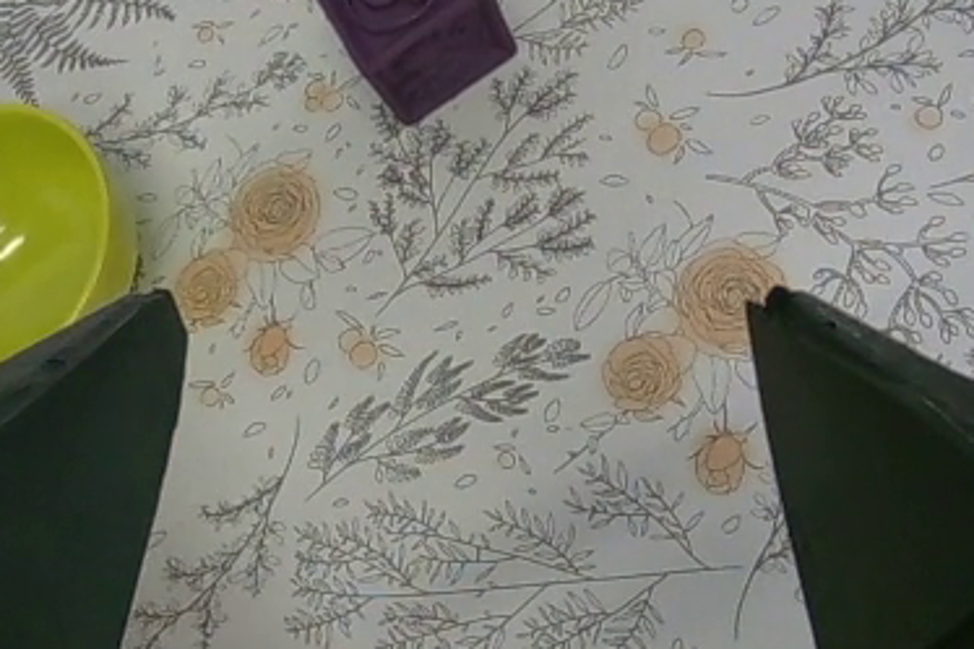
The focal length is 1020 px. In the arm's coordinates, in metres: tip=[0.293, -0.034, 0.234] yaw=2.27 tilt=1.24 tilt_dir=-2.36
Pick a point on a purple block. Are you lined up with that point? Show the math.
Purple block: at (410, 6)
Going straight down, the gripper lands at: (626, 453)
Offset right in the picture ≈ -0.064 m
Offset up in the picture ≈ 0.153 m
Picture right, in the arm's axes = (cos(yaw), sin(yaw)) = (cos(2.27), sin(2.27)) = (-0.644, 0.765)
Picture up, in the arm's axes = (-sin(yaw), cos(yaw)) = (-0.765, -0.644)
Move = offset right × picture right + offset up × picture up = -0.064 × (-0.644, 0.765) + 0.153 × (-0.765, -0.644) = (-0.076, -0.147) m
Goal = tip + move = (0.293, -0.034) + (-0.076, -0.147) = (0.217, -0.181) m
Distance to move = √((-0.076)² + (-0.147)²) = 0.165 m
Lined up (within 0.02 m)? 0.165 ≥ 0.02, so no
